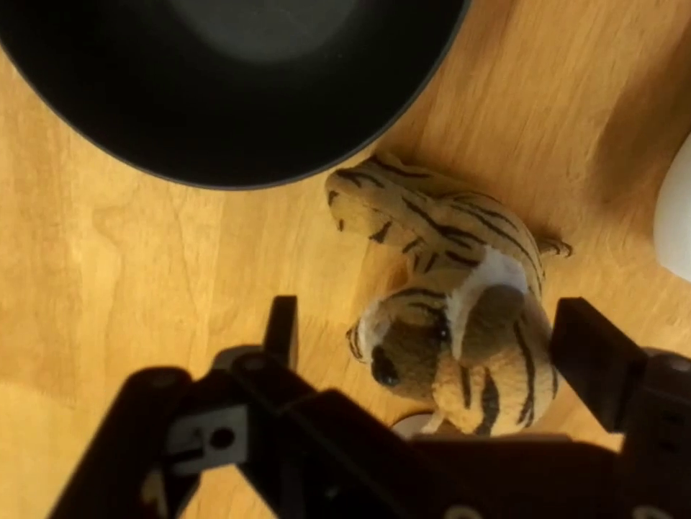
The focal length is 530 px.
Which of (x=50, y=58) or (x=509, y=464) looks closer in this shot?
(x=509, y=464)

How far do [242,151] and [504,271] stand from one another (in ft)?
0.36

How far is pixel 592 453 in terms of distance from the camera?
0.09 metres

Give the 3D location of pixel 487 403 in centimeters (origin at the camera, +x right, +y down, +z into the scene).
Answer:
(4.2, 4.3, 15.9)

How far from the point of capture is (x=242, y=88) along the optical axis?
0.764 ft

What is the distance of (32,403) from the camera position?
0.34 m

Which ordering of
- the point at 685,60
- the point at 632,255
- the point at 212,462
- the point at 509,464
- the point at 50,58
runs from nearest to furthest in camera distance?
1. the point at 509,464
2. the point at 212,462
3. the point at 50,58
4. the point at 685,60
5. the point at 632,255

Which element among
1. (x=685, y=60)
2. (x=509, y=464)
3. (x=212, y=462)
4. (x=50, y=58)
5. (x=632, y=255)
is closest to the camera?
(x=509, y=464)

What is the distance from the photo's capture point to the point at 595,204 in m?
0.25

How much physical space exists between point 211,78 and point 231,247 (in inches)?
3.44

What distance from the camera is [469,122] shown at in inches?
9.41

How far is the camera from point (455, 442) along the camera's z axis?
9.6cm

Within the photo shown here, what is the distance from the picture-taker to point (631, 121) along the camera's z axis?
232 millimetres

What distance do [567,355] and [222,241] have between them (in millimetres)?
183

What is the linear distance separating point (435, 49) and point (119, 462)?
0.482 ft

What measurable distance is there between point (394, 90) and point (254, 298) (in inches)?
5.87

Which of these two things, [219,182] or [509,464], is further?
[219,182]

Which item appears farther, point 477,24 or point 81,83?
point 477,24

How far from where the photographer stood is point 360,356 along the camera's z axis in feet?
0.81

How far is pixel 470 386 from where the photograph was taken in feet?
0.52

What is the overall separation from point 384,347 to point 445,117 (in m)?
0.12

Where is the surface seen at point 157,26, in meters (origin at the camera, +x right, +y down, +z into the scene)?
(-0.082, -0.101, 0.227)

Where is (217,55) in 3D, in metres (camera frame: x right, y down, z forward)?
(-0.057, -0.090, 0.232)
